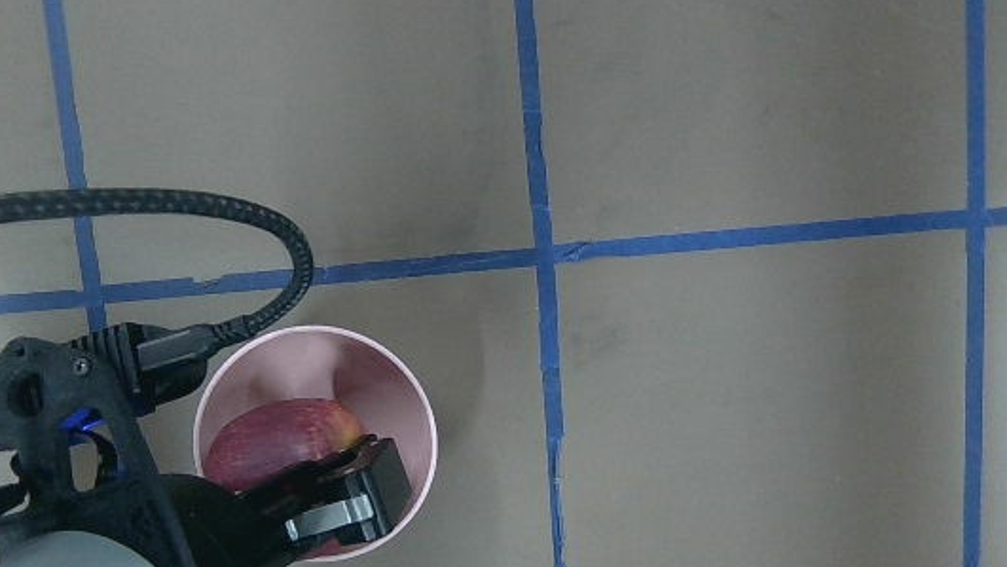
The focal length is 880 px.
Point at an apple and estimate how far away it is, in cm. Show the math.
Pixel: (275, 437)
Edges: (204, 467), (346, 409)
Size in pixels = √((346 - 204)² + (467 - 409)²) = 153 px
True size ≈ 7.1 cm
Distance from the camera = focal length · true size / size in pixels = 880 · 7.1 / 153 = 40.8 cm
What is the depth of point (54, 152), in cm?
45.8
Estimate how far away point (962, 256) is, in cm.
47.9
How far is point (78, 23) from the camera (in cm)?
44.8
